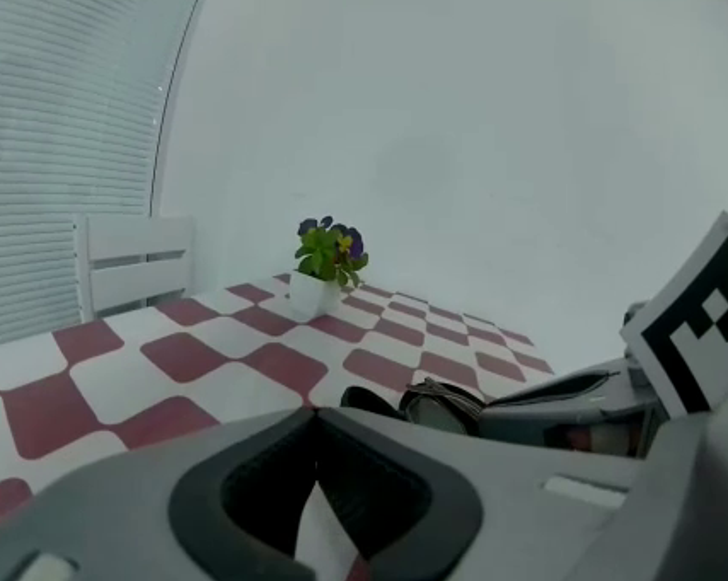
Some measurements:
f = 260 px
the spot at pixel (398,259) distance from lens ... 69 centimetres
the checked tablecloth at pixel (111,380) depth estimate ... 15 centimetres
